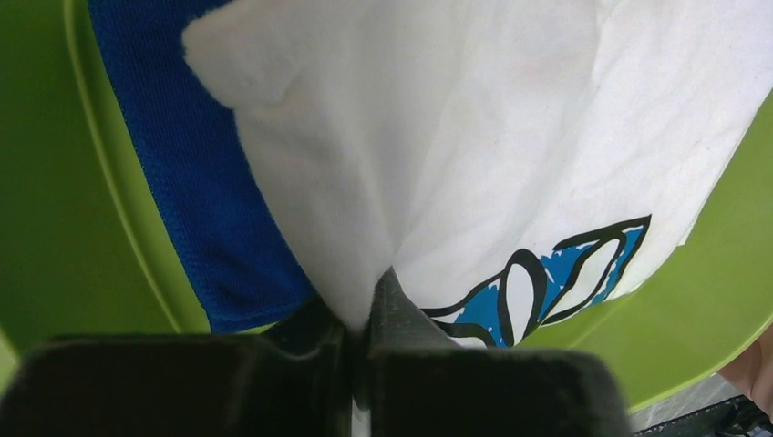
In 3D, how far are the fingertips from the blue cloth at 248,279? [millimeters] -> 60 millimeters
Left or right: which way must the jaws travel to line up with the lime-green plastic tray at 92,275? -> left
